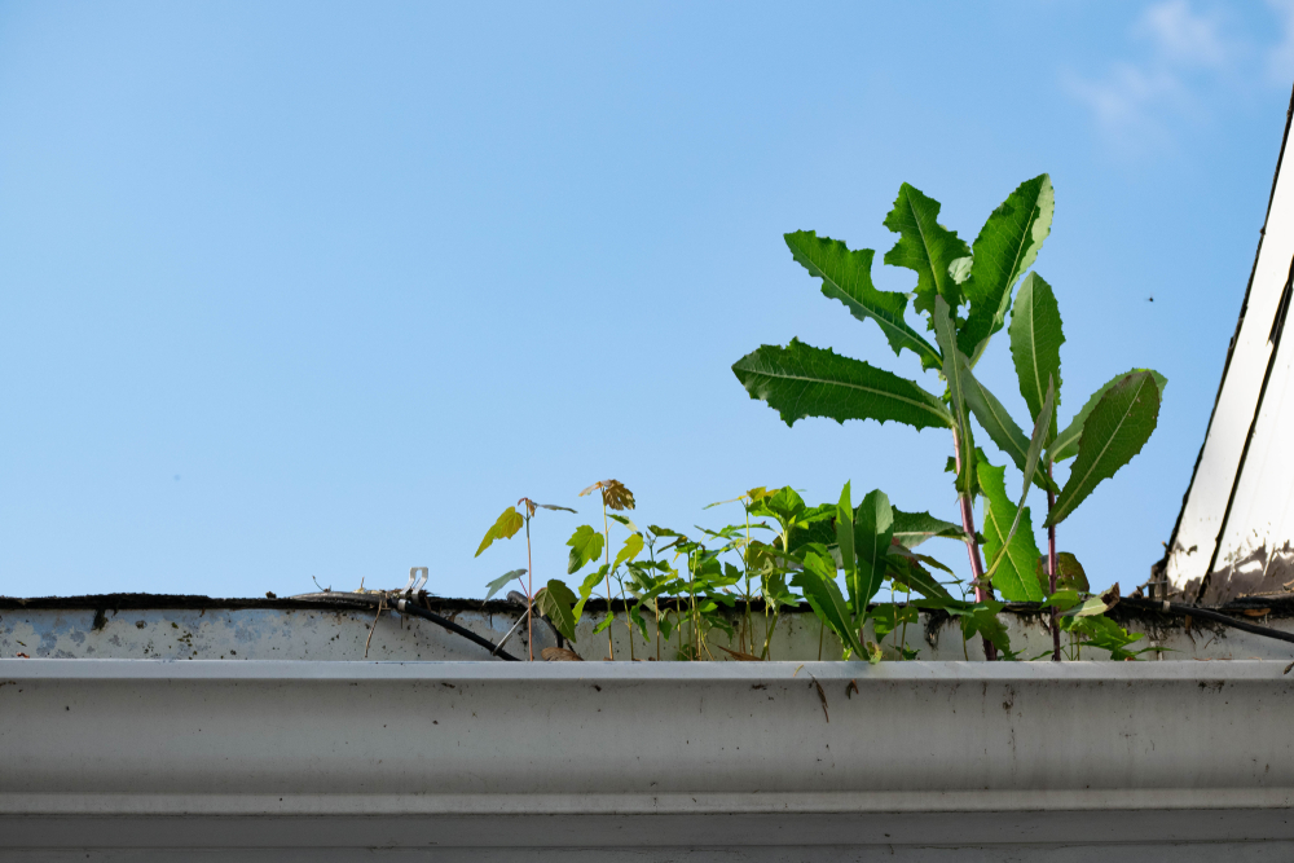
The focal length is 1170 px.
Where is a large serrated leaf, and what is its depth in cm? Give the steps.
Pixel: (833, 388)
Edge pixels: (733, 365), (947, 412)
Size in pixels = √((947 - 733)² + (412 - 365)²) = 219 px
True size ≈ 14.2 cm
Depth = focal length · true size / size in pixels = 1170 · 14.2 / 219 = 75.9 cm
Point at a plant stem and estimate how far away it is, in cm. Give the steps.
Pixel: (973, 547)
Edge pixels: (955, 428), (991, 661)
Size in pixels = √((991 - 955)² + (661 - 428)²) = 236 px
True size ≈ 14.6 cm
Depth = focal length · true size / size in pixels = 1170 · 14.6 / 236 = 72.4 cm
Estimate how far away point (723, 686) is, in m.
0.580
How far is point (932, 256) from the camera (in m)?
0.776
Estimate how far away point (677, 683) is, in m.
0.578
